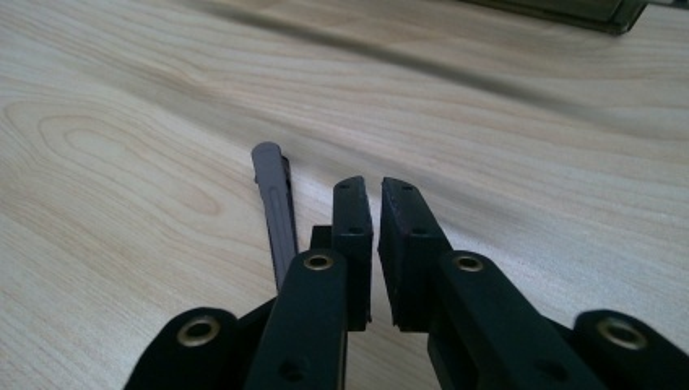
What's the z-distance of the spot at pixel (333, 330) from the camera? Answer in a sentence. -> The camera is separated from the spot at pixel (333, 330) by 5.4 centimeters.
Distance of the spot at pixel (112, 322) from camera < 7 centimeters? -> No
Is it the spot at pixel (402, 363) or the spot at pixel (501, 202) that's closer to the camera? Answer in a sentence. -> The nearer to the camera, of the spot at pixel (402, 363) and the spot at pixel (501, 202), is the spot at pixel (402, 363).
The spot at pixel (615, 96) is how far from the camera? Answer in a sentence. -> The spot at pixel (615, 96) sits 15.1 centimeters from the camera.
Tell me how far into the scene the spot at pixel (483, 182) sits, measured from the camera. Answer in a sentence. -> The spot at pixel (483, 182) has a depth from the camera of 13.9 centimeters.
